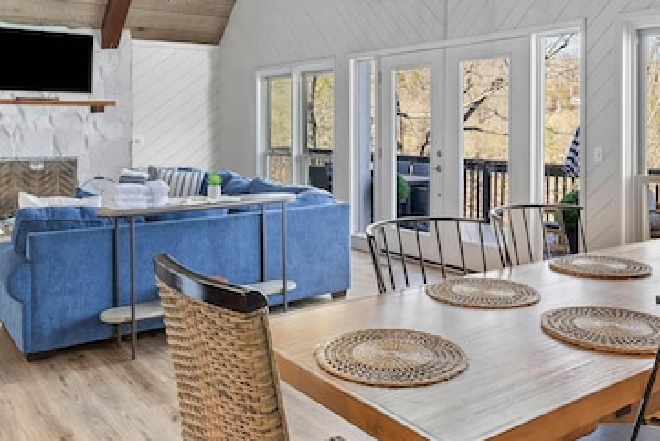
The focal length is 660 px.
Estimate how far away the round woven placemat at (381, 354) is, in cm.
150.1
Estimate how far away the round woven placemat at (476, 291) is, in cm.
203.9
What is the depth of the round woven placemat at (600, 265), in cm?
237.9
